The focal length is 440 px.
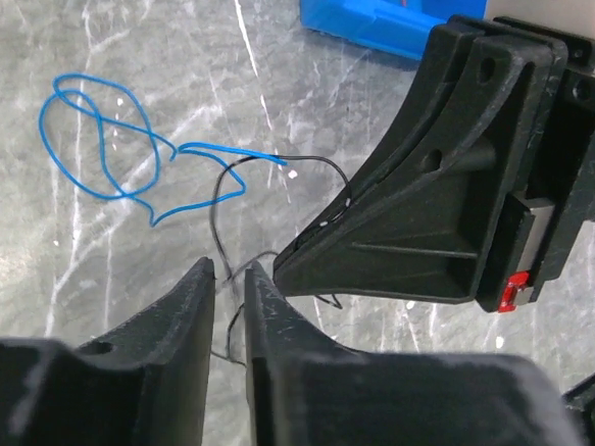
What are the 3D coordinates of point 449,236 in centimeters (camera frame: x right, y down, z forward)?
(6.0, 0.5, 18.4)

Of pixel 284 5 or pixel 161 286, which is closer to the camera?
pixel 161 286

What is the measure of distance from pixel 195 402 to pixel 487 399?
0.082m

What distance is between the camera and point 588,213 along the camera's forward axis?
0.176m

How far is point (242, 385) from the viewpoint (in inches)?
11.19

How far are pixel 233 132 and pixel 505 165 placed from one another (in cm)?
19.0

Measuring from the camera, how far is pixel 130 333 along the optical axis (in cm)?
8.1

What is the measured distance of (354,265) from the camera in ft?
0.612

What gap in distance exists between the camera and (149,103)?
10.79 inches

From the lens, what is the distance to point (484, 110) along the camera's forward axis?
0.475 ft

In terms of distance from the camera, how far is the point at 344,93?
1.165 feet

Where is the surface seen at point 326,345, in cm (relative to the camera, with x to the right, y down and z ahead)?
(0.5, 2.1, 7.8)

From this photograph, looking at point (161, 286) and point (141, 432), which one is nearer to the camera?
point (141, 432)

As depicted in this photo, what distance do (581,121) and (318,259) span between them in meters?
0.099

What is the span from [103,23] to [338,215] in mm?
204

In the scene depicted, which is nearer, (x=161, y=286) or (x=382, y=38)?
(x=161, y=286)

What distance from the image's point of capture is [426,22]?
0.329 metres
